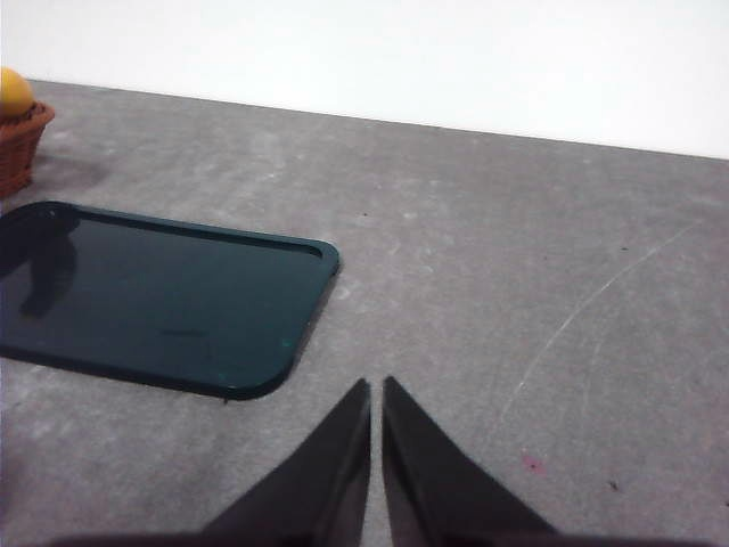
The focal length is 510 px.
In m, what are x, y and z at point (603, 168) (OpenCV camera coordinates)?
(0.265, -0.120, 0.597)

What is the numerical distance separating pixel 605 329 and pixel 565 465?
4.86 inches

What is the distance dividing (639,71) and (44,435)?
67.2cm

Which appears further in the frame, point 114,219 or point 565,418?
point 114,219

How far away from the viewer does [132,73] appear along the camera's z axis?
2.359ft

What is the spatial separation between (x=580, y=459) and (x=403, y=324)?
0.420 ft

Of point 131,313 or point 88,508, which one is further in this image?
point 131,313

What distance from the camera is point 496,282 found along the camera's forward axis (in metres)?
0.382

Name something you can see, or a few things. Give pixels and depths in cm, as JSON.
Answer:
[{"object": "dark tray", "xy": [161, 296], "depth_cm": 33.7}]

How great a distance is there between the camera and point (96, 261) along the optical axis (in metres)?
0.367

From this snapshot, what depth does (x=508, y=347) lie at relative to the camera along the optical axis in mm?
320

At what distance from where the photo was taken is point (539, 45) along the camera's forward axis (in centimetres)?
61.2

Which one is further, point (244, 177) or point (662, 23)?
point (662, 23)

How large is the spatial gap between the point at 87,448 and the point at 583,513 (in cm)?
22.7

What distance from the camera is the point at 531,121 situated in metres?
0.659

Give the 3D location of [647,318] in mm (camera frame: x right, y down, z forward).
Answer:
(188, 32, 355)

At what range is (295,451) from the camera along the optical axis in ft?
0.287

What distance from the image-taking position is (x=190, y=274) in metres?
0.361
